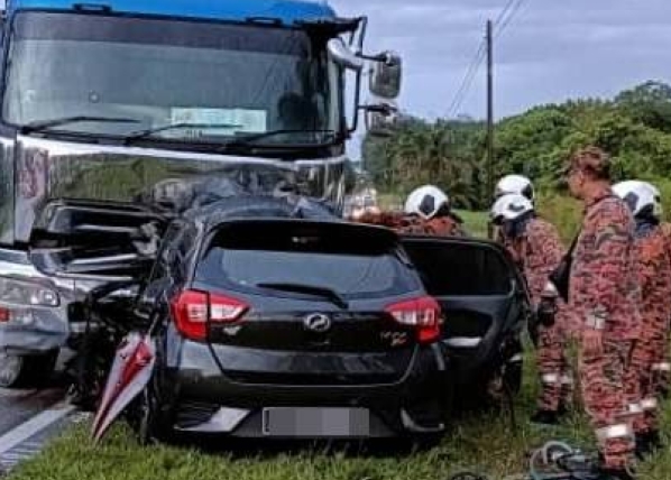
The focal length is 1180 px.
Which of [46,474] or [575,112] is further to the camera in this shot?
[575,112]

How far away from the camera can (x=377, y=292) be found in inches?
256

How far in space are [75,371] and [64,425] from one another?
427 millimetres

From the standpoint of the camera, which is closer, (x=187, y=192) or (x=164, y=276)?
(x=164, y=276)

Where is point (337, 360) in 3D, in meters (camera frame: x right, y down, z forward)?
(0.01, 0.64, 6.27)

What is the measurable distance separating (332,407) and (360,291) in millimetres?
665

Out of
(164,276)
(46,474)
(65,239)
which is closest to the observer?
(46,474)

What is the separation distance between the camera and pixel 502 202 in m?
9.22

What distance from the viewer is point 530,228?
353 inches

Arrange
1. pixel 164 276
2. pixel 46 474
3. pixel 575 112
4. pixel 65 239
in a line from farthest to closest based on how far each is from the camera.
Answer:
pixel 575 112, pixel 65 239, pixel 164 276, pixel 46 474

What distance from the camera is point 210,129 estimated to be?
29.4 feet

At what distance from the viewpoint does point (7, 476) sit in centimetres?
623

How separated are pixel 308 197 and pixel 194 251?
2444 millimetres

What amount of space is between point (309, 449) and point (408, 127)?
1754 inches

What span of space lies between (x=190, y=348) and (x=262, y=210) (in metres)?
1.36

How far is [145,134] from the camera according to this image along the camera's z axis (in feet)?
28.9

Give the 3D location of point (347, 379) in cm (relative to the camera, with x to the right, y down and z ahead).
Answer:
(6, 75, 628)

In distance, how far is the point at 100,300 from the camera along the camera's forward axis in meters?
7.93

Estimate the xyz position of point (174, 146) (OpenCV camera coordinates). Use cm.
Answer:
(-121, -70, 885)

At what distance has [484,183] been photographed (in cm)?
4503

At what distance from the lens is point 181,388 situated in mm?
6177

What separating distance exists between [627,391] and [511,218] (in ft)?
9.10

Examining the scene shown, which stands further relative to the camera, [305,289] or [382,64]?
[382,64]
